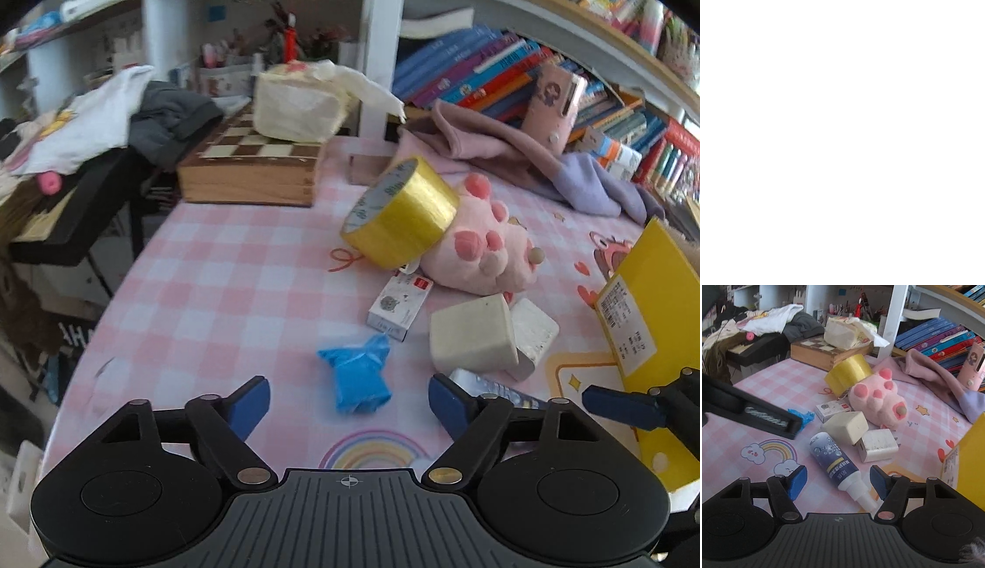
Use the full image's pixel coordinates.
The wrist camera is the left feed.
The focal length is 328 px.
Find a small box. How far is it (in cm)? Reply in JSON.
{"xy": [399, 304], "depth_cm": 23.2}
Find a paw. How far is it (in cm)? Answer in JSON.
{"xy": [479, 245], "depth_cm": 21.0}
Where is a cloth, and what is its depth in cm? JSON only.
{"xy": [210, 280], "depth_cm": 25.0}
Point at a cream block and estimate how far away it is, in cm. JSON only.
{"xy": [474, 334], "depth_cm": 18.9}
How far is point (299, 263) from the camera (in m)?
0.271
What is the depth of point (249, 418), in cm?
11.4
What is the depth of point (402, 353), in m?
0.223
